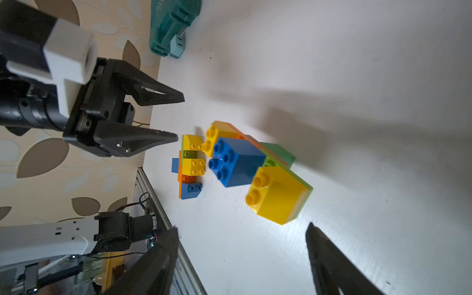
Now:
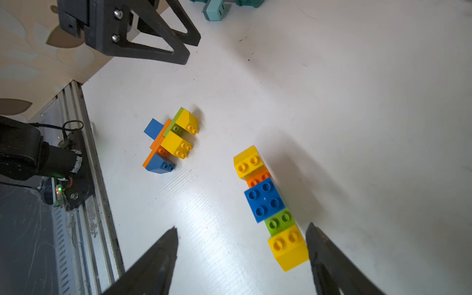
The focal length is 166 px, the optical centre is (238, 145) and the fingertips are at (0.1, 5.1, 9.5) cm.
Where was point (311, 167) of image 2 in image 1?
[296, 100]
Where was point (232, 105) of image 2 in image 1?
[215, 103]
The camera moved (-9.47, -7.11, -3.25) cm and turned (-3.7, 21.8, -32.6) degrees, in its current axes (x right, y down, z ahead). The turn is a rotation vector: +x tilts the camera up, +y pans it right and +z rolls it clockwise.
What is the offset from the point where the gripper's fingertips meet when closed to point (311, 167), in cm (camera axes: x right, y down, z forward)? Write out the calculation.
In image 1: (296, 100)
Lens distortion: small
With the camera's turn undone = (296, 100) rotated by (3.7, -21.8, 32.6) degrees = (251, 112)
Disparity in x = 251 - 311 = -60 px
Pixels from centre = 251 - 238 = 13 px
Depth = (focal length · move right - pixels from centre · move ahead) / disparity = (166 · (-9.47) - 13 · (-3.25)) / (-60) = (-1572.02 - (-42.25)) / (-60) = -1529.77 / (-60) = 25.5 cm
Right of the camera ≈ 11.2 cm
Down from the camera ≈ 3.1 cm
Offset = (right, down, depth) - fingertips = (11.2, 3.1, 25.5) - (0.1, 5.1, 9.5) = (11.1, -2.0, 16.0) cm
Would closing now pinch that exact spot? no
